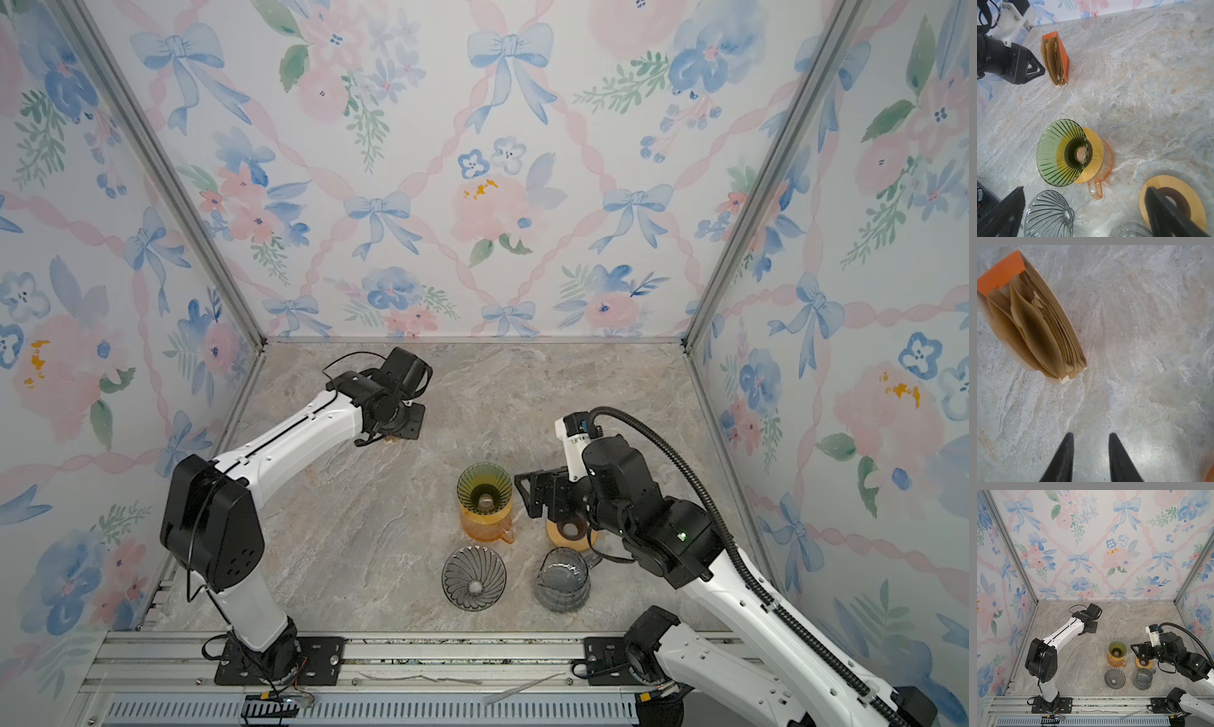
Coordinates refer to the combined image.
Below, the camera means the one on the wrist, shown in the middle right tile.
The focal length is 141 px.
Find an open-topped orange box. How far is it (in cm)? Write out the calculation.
Position in the image: (998, 275)
Edges: (1002, 344), (1059, 303)
Apparent span = sqrt((1059 - 1002)**2 + (344 - 303)**2) = 70 px
True span ~ 6.8 cm
Distance from the camera = focal length * true span / apparent span = 141 * 6.8 / 70 = 13.7 cm
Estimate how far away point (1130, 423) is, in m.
0.22
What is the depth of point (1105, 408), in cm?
22.6
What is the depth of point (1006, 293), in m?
0.13
